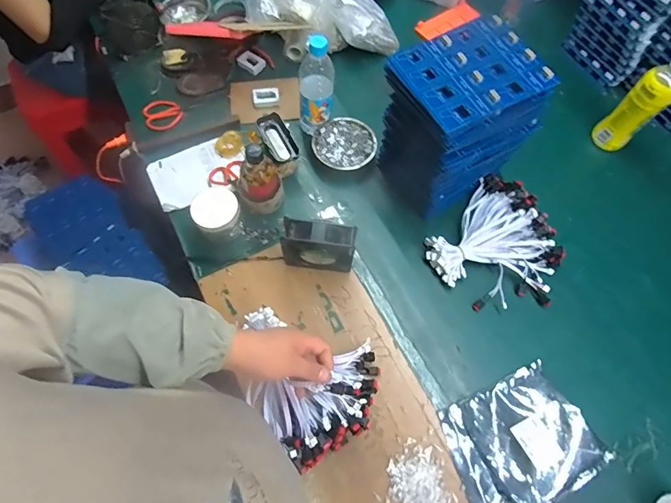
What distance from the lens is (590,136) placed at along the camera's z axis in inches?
33.34

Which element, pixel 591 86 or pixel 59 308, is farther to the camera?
pixel 591 86

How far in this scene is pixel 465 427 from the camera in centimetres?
60.7

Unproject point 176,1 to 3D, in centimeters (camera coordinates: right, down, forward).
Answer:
(-38.2, -60.1, 89.6)

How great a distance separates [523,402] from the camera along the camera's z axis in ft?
2.01

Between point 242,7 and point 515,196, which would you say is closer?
point 515,196

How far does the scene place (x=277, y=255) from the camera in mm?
715

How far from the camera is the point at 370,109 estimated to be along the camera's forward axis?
3.269 feet

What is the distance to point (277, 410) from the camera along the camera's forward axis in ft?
1.94

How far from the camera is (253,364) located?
0.45m

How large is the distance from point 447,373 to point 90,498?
21.59 inches

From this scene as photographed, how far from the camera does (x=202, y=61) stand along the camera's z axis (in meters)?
0.88

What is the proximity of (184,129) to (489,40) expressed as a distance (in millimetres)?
613

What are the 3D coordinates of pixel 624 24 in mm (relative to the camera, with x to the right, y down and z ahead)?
(581, -459, 782)

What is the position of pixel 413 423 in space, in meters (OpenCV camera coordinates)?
(0.121, 0.267, 0.611)

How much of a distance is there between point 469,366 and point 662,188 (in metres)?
0.54

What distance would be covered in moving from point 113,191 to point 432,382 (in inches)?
36.93

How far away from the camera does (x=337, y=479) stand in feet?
1.89

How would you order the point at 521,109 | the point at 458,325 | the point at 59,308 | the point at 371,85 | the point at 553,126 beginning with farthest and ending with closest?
the point at 371,85 → the point at 553,126 → the point at 458,325 → the point at 521,109 → the point at 59,308

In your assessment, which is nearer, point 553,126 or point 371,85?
point 553,126

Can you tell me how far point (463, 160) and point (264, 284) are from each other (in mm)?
395

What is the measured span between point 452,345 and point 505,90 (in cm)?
41.0

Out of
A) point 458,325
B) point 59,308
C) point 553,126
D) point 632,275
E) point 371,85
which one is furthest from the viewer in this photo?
point 371,85
